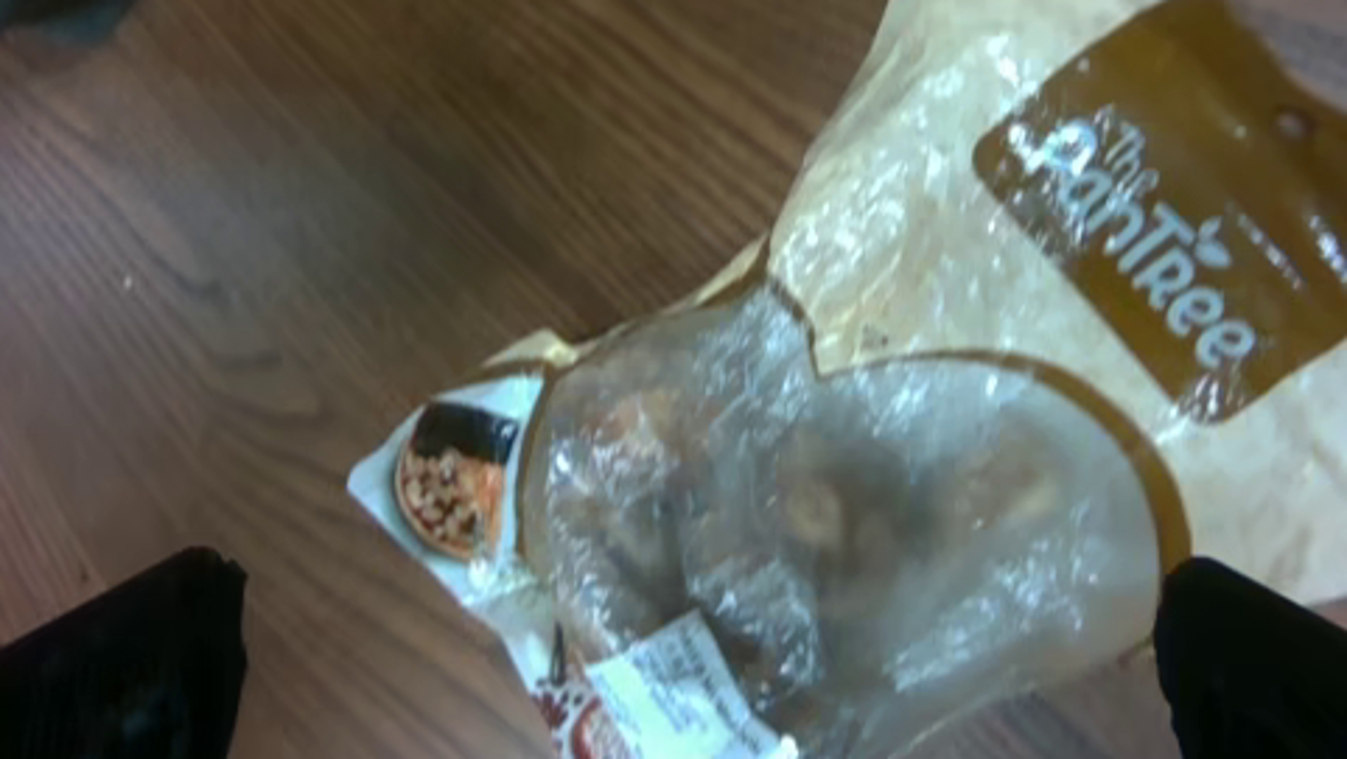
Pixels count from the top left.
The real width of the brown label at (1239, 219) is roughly 6.8 cm.
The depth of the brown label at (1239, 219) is 16.4 cm.
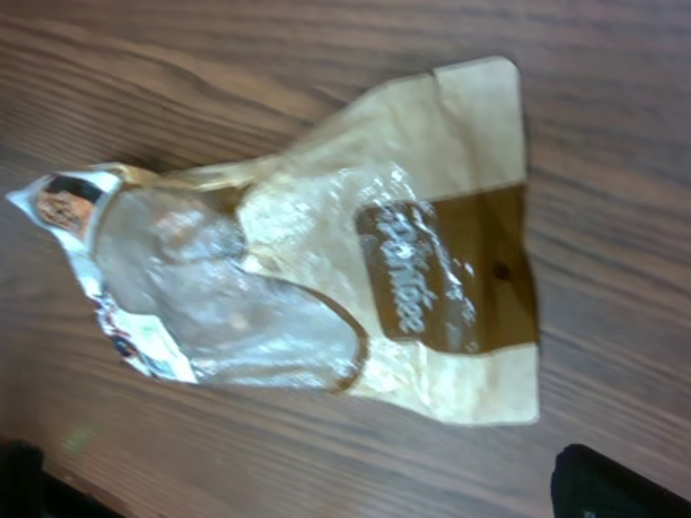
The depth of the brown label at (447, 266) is 19.7 cm.
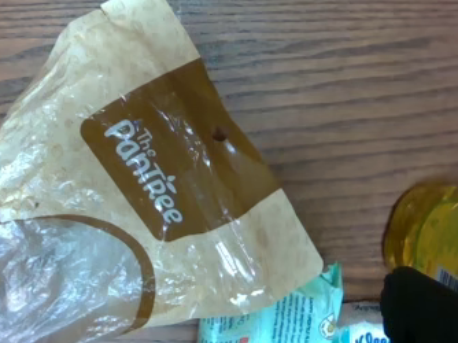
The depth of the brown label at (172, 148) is 19.2 cm.
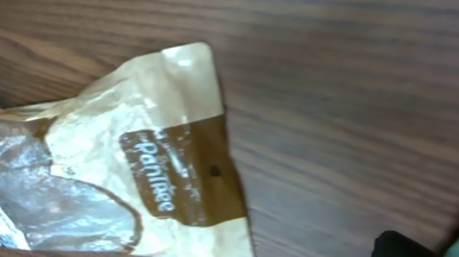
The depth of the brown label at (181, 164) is 23.0 cm.
